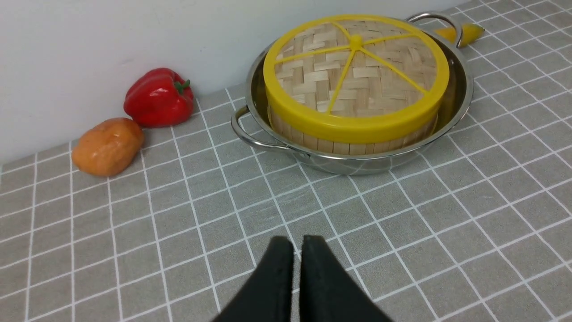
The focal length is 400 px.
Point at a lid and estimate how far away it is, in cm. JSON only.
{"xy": [356, 67], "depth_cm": 45.7}
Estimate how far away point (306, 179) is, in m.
0.496
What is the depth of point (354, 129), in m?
0.422
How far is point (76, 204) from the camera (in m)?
0.508
